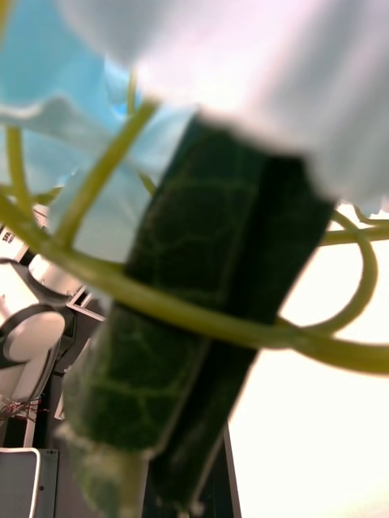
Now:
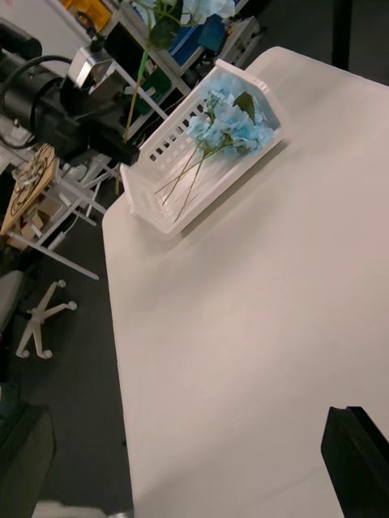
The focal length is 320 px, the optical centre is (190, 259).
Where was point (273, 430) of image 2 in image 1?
out of view
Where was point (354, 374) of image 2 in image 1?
out of view
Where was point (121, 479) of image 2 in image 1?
out of view
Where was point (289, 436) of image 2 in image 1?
out of view
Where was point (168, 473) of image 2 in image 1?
out of view
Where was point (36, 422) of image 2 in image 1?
on the gripper
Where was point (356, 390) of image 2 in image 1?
out of view
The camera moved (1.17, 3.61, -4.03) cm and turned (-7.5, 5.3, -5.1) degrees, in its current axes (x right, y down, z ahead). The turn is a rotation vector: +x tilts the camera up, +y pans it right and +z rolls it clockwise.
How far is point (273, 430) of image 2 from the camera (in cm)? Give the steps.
Same point in image 1: out of view, so can't triangulate
Estimated depth ~ 41.3 cm
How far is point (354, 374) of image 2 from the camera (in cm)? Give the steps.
Same point in image 1: out of view, so can't triangulate
Estimated depth ~ 38.2 cm
